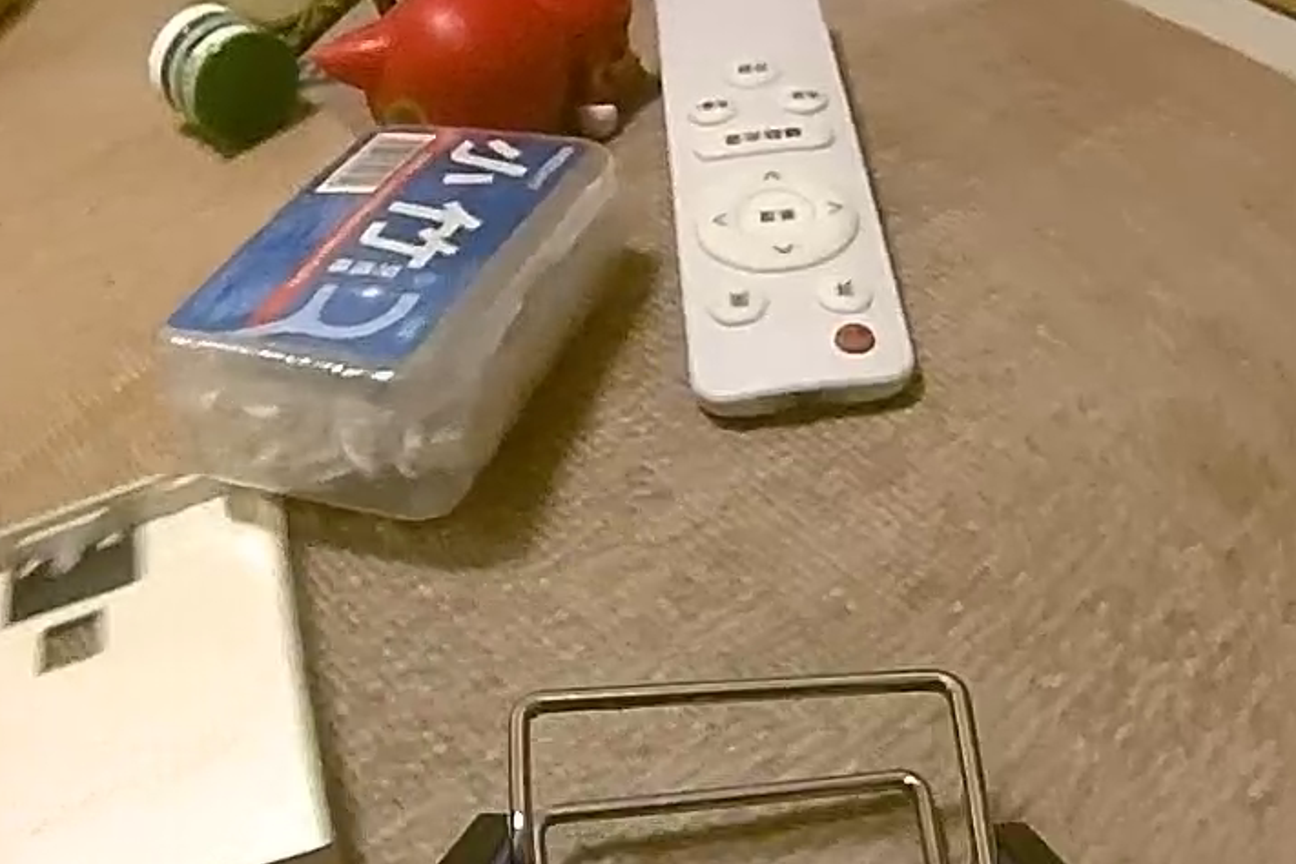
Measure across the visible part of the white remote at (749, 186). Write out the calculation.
Real size ≈ 3.9 cm
Edges: (673, 196), (866, 172)
Size in the image = √((866 - 673)² + (196 - 172)²) = 194 px
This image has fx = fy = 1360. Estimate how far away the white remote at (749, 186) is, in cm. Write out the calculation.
Distance from the camera = focal length × real size / size in the image = 1360 × 3.9 / 194 = 27.3 cm
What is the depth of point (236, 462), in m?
0.220
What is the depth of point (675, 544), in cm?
21.9
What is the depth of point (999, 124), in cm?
29.6
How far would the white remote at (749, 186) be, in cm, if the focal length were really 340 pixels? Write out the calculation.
Distance from the camera = focal length × real size / size in the image = 340 × 3.9 / 194 = 6.8 cm
